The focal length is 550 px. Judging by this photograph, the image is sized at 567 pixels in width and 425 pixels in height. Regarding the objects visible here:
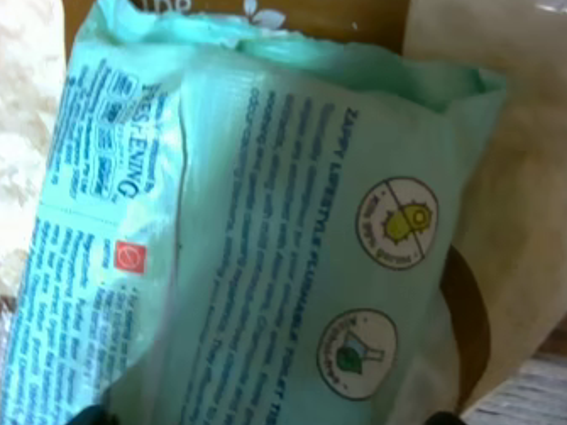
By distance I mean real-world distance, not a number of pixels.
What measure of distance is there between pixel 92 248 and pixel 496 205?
69 mm

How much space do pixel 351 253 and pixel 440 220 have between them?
0.014 meters

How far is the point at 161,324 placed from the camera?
0.089 m

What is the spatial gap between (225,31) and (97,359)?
60mm

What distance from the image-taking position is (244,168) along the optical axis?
84 mm

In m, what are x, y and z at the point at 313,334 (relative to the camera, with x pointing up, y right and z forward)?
(-0.018, 0.004, 0.078)

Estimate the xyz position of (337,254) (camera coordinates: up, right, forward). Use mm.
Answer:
(-6, 8, 78)

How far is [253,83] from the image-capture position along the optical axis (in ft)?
0.275

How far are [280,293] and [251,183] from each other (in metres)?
0.017

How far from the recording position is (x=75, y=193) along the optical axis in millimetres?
95

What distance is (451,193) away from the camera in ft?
0.259

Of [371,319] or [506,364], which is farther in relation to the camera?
[506,364]

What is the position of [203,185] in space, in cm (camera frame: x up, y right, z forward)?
(0.4, -1.2, 8.6)

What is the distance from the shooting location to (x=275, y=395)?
0.080 m

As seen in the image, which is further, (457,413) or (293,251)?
(457,413)

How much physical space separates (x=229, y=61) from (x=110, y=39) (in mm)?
27

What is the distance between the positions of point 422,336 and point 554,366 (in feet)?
0.124

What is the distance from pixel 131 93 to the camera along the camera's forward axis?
9.1cm

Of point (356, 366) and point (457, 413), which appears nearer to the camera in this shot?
point (356, 366)

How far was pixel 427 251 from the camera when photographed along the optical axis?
3.07 inches

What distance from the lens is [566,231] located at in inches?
3.80
